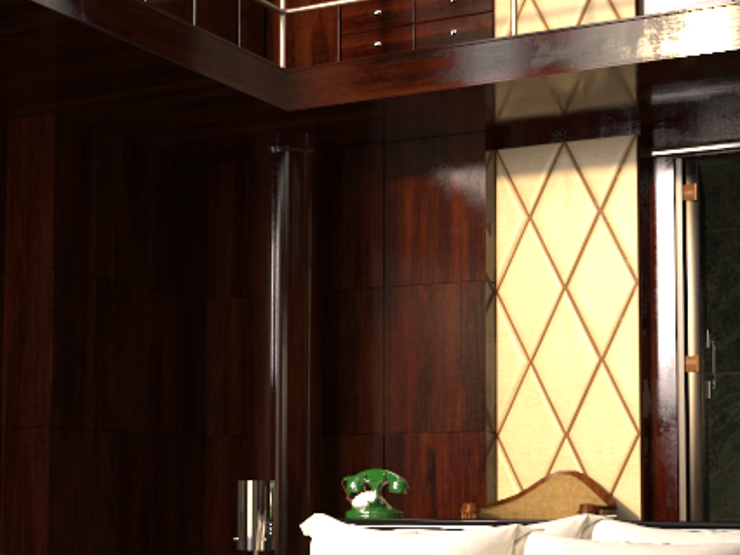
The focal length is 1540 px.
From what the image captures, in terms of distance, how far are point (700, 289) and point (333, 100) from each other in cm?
164

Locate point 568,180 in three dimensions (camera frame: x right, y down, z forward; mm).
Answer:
(791, -386, 6219)

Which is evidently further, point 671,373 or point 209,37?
point 671,373

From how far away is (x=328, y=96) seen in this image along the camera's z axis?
5.92 m

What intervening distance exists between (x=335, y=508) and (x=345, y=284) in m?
0.95

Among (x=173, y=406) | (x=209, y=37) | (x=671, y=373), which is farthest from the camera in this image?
(x=173, y=406)

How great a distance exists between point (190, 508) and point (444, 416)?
123cm

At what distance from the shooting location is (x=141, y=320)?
642 centimetres

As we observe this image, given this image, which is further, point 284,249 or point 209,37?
point 284,249

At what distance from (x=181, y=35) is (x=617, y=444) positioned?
2265 millimetres

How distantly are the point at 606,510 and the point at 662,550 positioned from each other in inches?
104

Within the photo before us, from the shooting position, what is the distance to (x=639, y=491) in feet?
19.4

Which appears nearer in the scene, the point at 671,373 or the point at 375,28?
the point at 671,373

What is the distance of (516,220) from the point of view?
20.7 ft

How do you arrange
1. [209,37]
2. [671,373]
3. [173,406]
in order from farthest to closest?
[173,406]
[671,373]
[209,37]

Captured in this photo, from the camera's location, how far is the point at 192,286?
6.76 m

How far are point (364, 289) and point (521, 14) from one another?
130 centimetres

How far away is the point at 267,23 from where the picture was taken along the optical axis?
278 inches

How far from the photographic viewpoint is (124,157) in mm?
6382

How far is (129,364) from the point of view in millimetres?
6319

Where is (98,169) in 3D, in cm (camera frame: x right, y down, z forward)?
(-109, -43, 623)

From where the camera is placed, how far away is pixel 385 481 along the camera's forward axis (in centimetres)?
407

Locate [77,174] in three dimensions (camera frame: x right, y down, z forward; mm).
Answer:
(-1154, -403, 6109)
